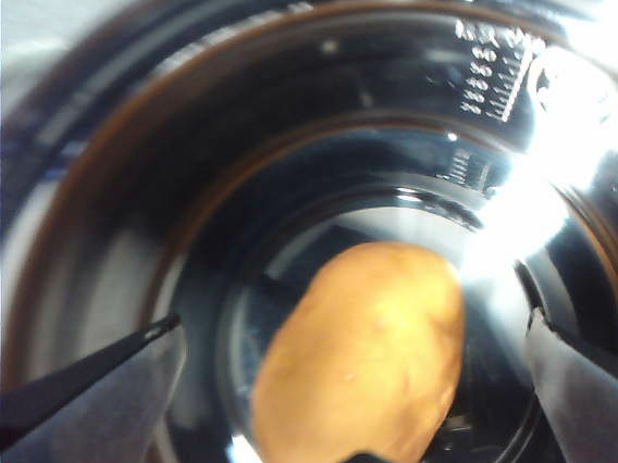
How far from the tips of my gripper is the potato?
Answer: 12 mm from the fingertips.
